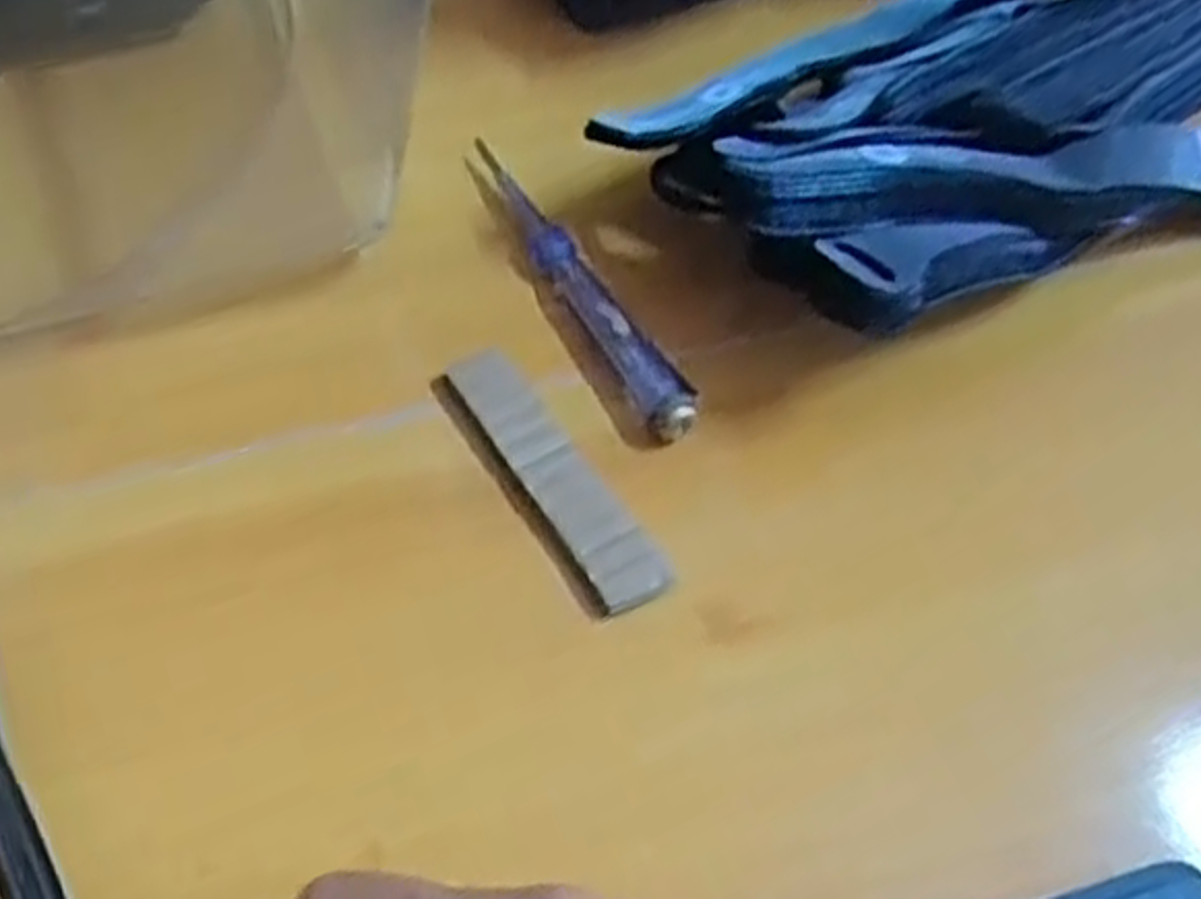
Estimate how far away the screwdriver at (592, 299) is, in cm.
39.6
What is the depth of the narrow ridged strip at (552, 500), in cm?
36.1
